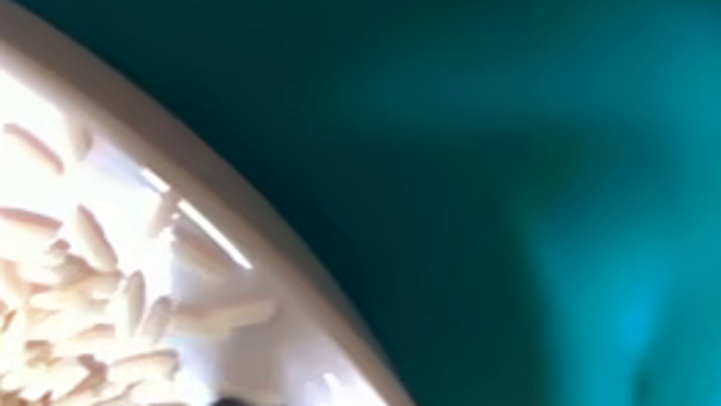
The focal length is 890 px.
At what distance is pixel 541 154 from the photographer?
83 millimetres

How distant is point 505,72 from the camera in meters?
0.08

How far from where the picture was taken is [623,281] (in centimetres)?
9.0

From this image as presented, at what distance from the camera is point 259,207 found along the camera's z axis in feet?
0.28

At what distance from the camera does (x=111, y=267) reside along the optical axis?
0.09m

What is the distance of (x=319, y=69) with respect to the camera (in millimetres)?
80

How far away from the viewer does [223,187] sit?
0.08 meters

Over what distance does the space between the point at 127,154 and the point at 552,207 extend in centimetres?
3.9

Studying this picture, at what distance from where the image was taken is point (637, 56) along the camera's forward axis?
0.253 feet

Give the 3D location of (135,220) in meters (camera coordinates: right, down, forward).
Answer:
(-0.020, 0.001, 0.081)

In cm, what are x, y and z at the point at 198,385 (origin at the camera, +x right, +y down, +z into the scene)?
(-1.5, 1.7, 8.9)

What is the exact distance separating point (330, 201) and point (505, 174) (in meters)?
0.02

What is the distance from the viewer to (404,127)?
82mm

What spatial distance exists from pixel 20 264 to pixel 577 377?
0.188 feet

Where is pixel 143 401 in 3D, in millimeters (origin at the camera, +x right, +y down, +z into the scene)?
(-21, 19, 91)

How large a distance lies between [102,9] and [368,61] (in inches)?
0.92

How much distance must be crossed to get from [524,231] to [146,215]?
0.117ft

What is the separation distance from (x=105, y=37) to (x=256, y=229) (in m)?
0.02
